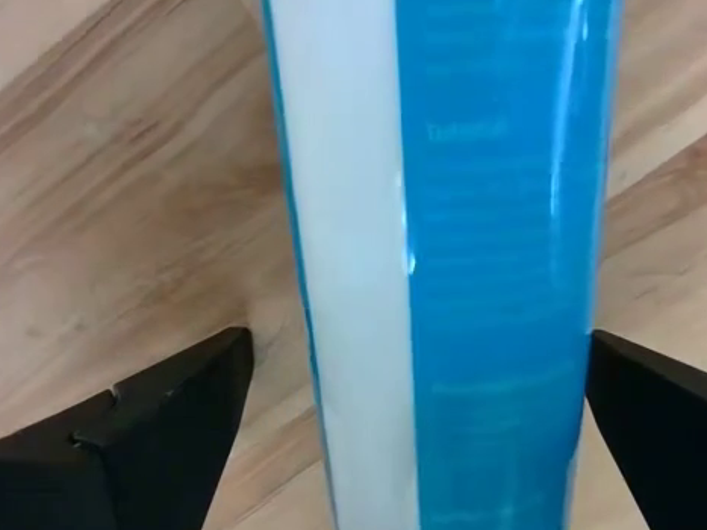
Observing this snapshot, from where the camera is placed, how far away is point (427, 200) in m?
0.065

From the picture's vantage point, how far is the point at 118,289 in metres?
0.101

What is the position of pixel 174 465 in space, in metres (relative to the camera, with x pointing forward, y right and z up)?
(0.076, -0.027, -0.031)

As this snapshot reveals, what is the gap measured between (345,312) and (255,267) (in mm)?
37

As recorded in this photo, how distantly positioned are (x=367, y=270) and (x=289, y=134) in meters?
0.021

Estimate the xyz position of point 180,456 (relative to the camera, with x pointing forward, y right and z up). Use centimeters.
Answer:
(7.7, -2.7, -3.0)

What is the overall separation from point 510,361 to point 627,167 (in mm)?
56

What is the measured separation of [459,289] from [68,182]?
7.4 cm

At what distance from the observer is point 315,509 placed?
0.412 feet

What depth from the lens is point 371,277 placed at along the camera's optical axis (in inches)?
2.70

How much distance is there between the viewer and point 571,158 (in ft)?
0.212

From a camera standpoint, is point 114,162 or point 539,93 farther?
point 114,162

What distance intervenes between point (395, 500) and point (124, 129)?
80 mm

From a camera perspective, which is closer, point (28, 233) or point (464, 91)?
point (464, 91)

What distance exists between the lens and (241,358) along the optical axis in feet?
0.330

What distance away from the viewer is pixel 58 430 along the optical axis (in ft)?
0.208

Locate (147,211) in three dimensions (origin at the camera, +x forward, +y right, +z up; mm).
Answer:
(96, -39, 10)

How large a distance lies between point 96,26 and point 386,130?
0.189 ft

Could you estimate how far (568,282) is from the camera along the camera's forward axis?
7.1 cm

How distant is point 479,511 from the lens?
0.261ft
